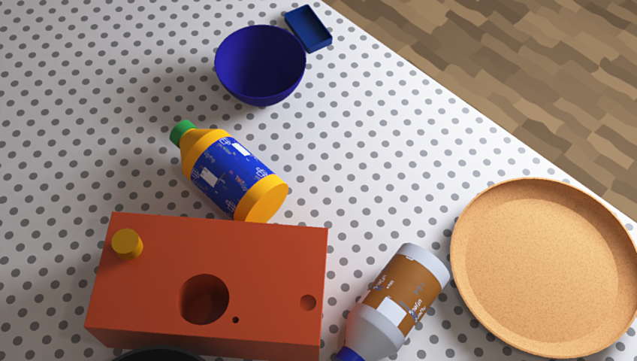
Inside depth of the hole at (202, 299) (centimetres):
5.8
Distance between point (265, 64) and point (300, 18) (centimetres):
9.0
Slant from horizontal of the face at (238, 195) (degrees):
34
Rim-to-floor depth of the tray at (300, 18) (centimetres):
0.9
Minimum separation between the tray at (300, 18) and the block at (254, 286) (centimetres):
26.3
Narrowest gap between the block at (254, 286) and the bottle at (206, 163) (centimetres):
1.0
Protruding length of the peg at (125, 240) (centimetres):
1.7
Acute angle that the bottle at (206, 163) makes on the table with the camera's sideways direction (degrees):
43
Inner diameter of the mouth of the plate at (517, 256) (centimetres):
18.9
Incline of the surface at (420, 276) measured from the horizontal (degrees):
13
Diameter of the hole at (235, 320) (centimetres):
0.6
